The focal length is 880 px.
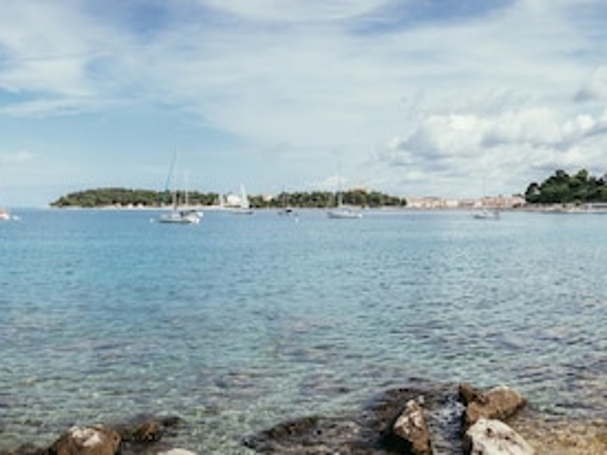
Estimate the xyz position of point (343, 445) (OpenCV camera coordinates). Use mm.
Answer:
(991, 5322, 21436)

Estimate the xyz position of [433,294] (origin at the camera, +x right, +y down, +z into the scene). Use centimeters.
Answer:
(799, 412, 5309)

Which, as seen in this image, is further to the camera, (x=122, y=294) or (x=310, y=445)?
(x=122, y=294)

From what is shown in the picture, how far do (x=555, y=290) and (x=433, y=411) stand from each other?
32.7 meters

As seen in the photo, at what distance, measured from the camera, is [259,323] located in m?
41.7

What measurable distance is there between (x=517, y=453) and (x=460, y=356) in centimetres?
1353

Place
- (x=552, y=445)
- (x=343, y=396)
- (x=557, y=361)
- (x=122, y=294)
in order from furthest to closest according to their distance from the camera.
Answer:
(x=122, y=294) → (x=557, y=361) → (x=343, y=396) → (x=552, y=445)

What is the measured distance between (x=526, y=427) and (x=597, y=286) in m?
37.1

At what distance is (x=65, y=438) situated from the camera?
20442 millimetres

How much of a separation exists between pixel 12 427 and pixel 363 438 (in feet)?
30.0

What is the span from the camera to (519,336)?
36.5 metres

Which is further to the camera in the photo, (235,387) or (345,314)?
(345,314)

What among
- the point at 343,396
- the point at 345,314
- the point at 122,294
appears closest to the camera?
the point at 343,396

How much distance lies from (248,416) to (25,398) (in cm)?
706

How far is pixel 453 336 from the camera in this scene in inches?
1453

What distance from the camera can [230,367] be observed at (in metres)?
30.7

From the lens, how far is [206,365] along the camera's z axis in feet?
102

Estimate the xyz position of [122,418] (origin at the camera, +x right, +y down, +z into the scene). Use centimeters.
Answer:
(-487, 518, 2430)

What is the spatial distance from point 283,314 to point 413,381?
56.5ft

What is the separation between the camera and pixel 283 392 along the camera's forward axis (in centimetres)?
2696

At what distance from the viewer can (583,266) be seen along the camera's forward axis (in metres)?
73.7

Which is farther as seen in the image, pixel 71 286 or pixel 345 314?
pixel 71 286

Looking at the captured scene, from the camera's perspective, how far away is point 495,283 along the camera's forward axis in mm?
59823
